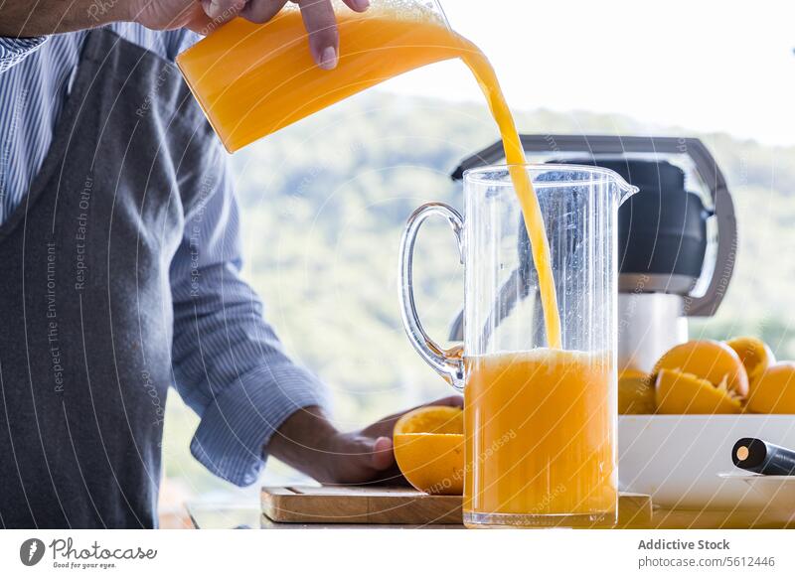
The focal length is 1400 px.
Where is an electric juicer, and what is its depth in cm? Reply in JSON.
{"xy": [651, 232], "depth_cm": 127.0}
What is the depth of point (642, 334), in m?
1.292
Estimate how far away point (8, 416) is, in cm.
143.5
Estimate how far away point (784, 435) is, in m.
1.052
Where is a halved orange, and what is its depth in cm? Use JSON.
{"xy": [708, 363], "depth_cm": 108.0}
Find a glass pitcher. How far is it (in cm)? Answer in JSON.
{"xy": [513, 359], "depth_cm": 96.0}
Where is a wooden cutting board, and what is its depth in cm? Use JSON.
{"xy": [394, 506], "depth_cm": 107.1}
